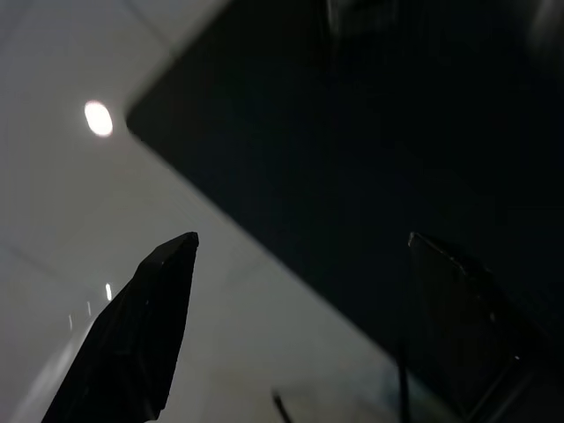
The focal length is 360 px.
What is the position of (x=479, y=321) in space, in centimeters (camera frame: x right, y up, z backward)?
(4.0, -2.3, -7.3)

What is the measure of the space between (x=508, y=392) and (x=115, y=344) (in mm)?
73

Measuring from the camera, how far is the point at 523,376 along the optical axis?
0.208ft

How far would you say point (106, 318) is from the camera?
0.071 metres

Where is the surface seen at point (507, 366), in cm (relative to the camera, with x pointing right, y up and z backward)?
(4.1, -2.9, -6.5)

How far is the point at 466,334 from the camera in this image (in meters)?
0.078

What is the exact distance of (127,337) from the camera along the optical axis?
2.64 inches

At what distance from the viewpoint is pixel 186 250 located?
0.098 meters

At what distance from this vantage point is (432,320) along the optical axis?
9.4 centimetres

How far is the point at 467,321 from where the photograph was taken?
0.254 ft

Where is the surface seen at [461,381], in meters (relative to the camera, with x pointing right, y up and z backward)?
(0.040, -0.038, -0.080)

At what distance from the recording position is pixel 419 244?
10.3 centimetres

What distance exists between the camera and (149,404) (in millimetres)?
73

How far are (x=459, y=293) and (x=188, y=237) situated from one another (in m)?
0.071
